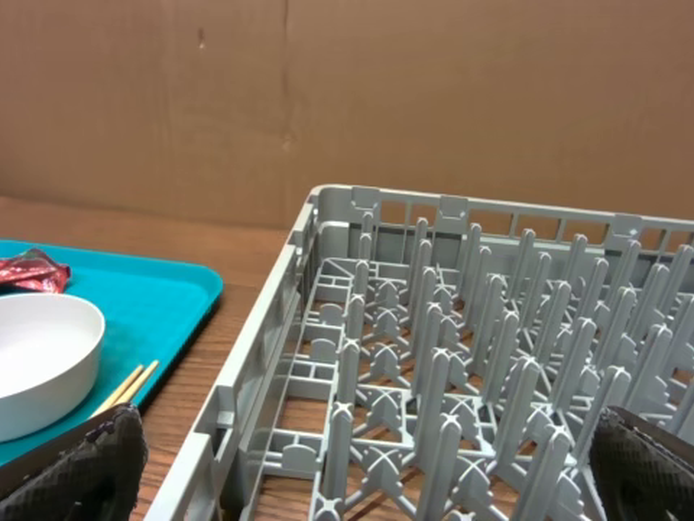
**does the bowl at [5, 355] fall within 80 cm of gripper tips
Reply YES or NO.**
YES

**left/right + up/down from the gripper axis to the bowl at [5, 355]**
27.0 cm to the left; 13.8 cm down

